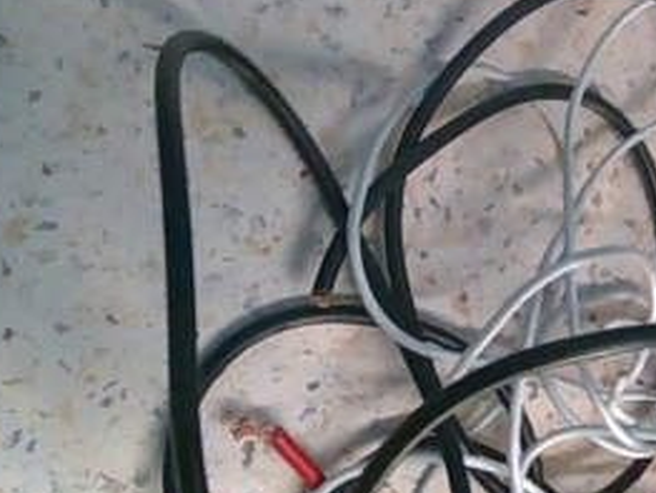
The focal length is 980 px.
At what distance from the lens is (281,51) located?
160mm

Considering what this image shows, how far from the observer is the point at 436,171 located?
175 millimetres

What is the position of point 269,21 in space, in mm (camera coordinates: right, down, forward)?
(-9, -36, 159)

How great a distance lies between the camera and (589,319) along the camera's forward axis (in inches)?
7.60

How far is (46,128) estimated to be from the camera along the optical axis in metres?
0.145

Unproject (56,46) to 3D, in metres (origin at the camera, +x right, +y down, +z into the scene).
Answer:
(-0.038, -0.028, 0.144)

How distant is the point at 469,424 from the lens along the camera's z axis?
0.180 metres

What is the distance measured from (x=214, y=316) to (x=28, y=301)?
0.089 feet

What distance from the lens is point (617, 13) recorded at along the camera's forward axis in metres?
0.193

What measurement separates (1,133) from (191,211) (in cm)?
2.9

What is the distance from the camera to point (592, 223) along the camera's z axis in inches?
7.56

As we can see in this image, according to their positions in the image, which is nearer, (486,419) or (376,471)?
(376,471)

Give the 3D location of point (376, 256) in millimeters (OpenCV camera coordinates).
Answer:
(9, 2, 169)

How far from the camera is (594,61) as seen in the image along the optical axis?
7.32 inches

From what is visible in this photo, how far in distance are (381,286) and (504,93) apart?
0.141 ft

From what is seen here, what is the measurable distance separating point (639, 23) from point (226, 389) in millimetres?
112

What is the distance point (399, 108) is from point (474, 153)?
1.8cm

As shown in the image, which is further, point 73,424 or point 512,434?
point 512,434

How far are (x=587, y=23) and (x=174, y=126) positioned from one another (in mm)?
88

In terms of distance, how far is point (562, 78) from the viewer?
0.614ft
